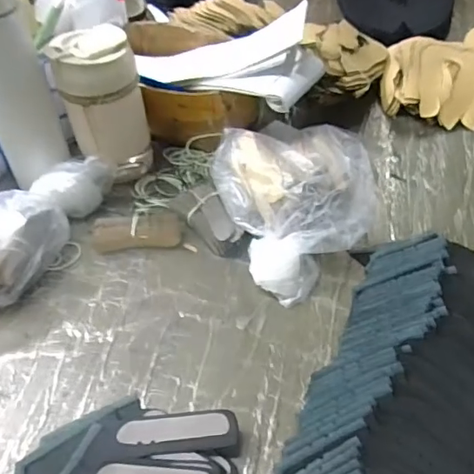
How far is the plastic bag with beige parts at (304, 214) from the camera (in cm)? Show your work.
Opposite edges: (289, 125), (289, 306)
Actual size ~ 18.9 cm
Size in the image = 306 - 125 = 181 px
Focal length ~ 510 px
Distance = focal length * actual size / size in the image = 510 * 18.9 / 181 = 53.3 cm
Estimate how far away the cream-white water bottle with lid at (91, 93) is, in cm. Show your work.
Opposite edges: (80, 29), (133, 179)
Actual size ~ 17.2 cm
Size in the image = sqrt((133 - 80)**2 + (179 - 29)**2) = 159 px
Distance = focal length * actual size / size in the image = 510 * 17.2 / 159 = 55.2 cm
